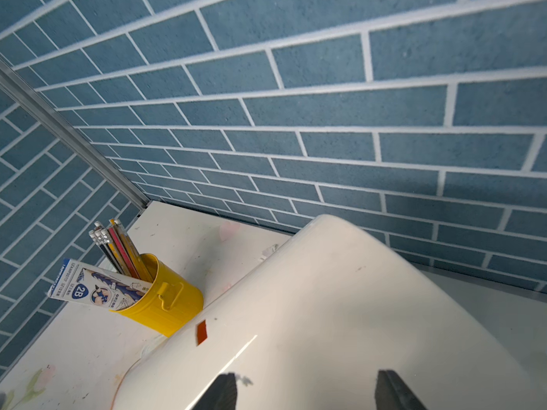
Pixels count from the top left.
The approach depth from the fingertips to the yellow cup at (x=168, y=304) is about 251 mm.
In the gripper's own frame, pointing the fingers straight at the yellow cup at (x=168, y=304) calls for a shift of 204 mm to the left and 183 mm down.
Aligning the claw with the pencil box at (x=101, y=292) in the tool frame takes 276 mm to the left and 141 mm down.
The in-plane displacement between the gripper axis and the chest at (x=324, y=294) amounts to 12 mm to the right and 3 mm up.
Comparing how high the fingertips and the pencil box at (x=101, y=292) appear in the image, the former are lower.
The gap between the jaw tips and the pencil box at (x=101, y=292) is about 382 mm.
